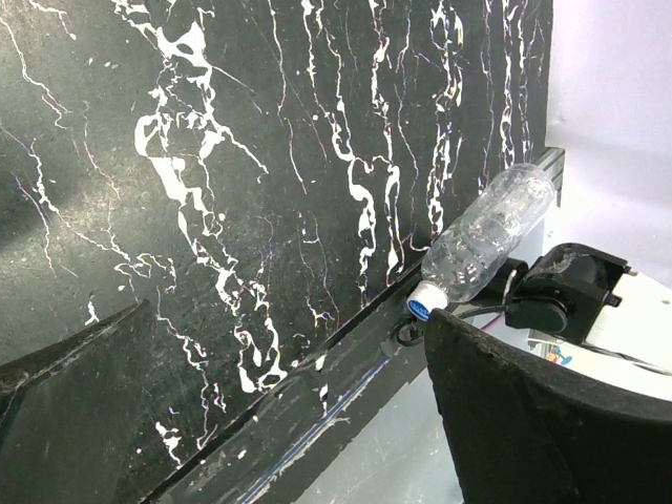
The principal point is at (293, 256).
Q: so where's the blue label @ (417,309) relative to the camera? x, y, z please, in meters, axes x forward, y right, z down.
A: (0.424, 0.116, 0.049)
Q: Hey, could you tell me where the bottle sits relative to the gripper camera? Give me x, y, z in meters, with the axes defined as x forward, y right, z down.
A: (0.423, 0.162, 0.000)
